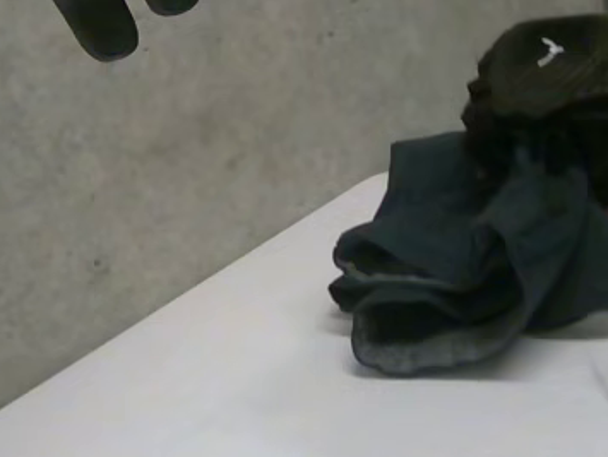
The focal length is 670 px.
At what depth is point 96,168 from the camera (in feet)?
2.33

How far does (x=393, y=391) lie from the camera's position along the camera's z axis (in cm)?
43.5

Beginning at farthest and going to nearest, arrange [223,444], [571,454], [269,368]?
[269,368] → [223,444] → [571,454]

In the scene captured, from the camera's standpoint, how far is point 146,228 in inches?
29.38

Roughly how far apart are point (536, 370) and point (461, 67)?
2.753 ft

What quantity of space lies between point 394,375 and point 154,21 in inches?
19.64

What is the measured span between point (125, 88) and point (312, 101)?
27.1 cm

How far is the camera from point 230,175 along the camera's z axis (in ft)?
2.69

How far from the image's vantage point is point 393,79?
1.02 meters

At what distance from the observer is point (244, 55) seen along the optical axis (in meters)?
0.83

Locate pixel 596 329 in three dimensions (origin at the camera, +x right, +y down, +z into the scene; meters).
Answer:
(0.188, 0.065, 0.417)

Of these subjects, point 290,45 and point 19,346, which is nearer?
point 19,346

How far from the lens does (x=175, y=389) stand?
54.7 cm

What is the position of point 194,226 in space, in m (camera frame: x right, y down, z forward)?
(-0.124, -0.003, 0.788)

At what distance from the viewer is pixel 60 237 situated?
2.251 ft

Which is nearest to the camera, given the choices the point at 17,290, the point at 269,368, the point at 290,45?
the point at 269,368

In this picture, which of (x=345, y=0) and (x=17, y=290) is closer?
(x=17, y=290)

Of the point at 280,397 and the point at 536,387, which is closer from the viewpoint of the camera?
the point at 536,387

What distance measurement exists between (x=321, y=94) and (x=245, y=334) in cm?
43.0

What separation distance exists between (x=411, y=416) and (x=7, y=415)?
40.2 centimetres

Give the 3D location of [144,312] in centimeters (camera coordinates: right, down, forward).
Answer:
(-16.9, 9.0, 74.4)

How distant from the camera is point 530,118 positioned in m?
0.41

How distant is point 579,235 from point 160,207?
0.48m
